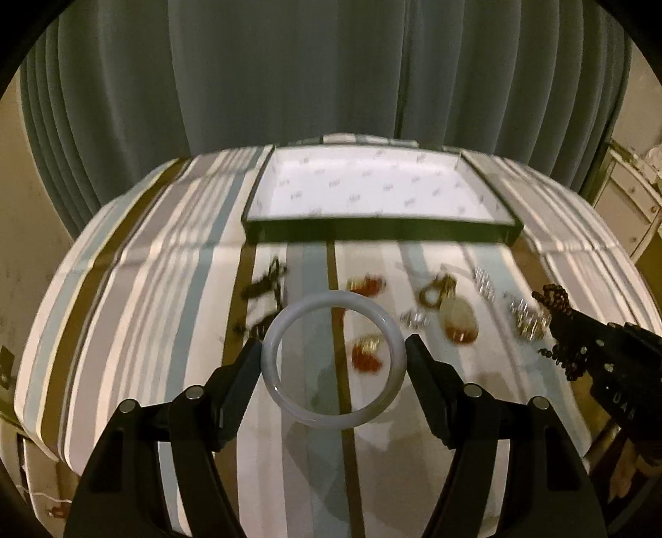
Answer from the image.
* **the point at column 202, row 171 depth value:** 42.0 cm
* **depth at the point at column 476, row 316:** 20.8 cm
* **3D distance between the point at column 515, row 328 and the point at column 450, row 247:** 11.6 cm
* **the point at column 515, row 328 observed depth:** 19.7 cm
